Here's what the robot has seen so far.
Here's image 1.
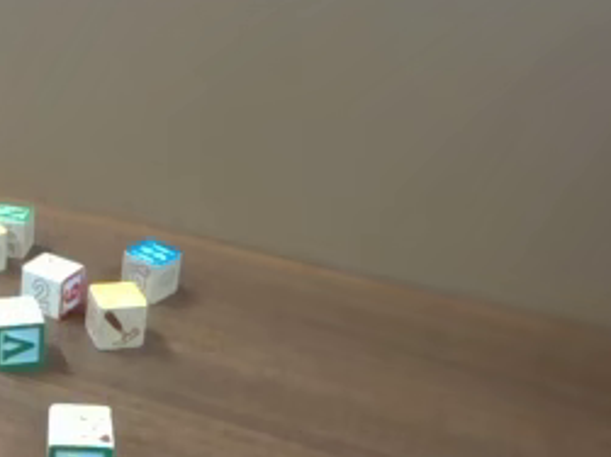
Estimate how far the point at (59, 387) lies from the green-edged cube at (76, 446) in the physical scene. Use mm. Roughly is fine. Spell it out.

eighty-nine millimetres

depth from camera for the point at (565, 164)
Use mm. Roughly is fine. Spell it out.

five hundred ninety-six millimetres

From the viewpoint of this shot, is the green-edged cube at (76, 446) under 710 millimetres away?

yes

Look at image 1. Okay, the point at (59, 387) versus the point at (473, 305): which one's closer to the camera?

the point at (59, 387)

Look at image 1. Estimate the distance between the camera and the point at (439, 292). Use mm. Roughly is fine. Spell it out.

six hundred thirty-five millimetres

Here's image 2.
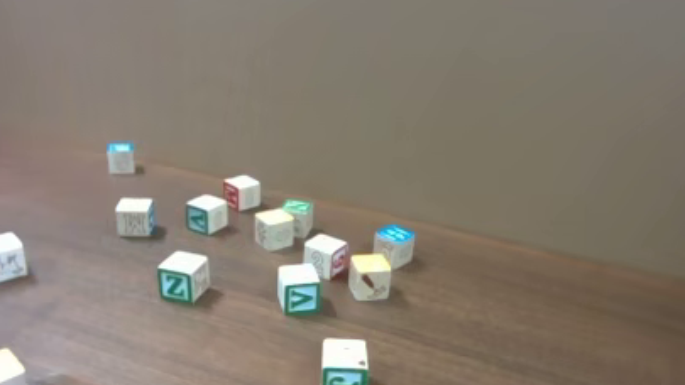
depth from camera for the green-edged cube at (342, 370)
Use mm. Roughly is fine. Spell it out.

three hundred forty-six millimetres

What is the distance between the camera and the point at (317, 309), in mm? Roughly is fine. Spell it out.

four hundred fifty-five millimetres

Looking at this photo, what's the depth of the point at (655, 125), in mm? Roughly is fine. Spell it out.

five hundred nineteen millimetres

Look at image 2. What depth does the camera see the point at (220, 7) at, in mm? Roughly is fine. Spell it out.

six hundred fifty-eight millimetres

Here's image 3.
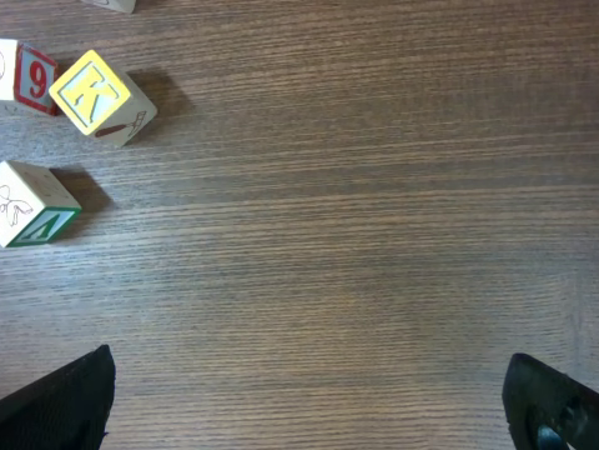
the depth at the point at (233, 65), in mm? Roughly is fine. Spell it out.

two hundred sixteen millimetres

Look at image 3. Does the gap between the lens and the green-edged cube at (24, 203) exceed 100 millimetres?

yes

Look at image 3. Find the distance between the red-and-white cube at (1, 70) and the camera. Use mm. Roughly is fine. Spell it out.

one hundred ninety-three millimetres

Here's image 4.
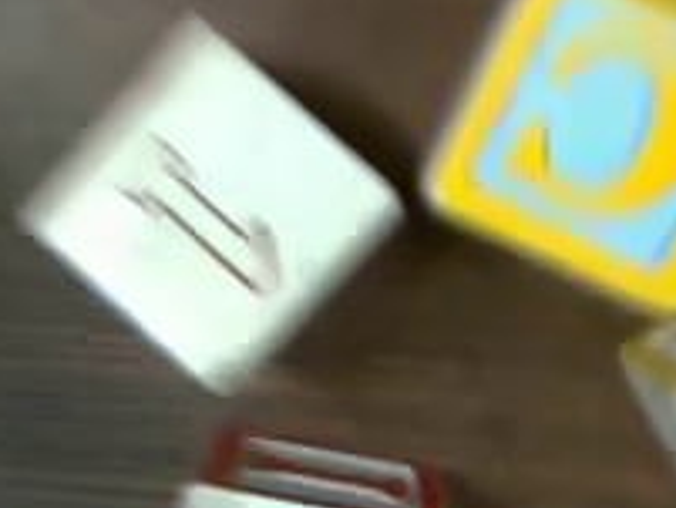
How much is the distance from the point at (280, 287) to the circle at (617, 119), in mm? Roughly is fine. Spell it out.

thirty-nine millimetres

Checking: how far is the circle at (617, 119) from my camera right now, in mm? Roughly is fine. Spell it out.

one hundred eighteen millimetres

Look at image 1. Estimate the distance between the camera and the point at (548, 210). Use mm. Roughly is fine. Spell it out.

six hundred nine millimetres

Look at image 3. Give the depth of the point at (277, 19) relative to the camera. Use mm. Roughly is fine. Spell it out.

two hundred fourteen millimetres

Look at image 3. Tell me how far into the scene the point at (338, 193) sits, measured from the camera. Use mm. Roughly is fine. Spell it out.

two hundred eleven millimetres

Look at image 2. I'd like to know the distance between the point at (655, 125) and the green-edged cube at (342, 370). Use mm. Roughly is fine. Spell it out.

three hundred ninety-six millimetres

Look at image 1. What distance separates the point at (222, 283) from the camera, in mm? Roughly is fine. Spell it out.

five hundred seventy-five millimetres

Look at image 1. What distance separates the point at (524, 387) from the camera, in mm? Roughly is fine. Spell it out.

five hundred twenty-six millimetres

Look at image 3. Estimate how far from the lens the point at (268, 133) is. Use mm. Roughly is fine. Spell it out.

two hundred fourteen millimetres

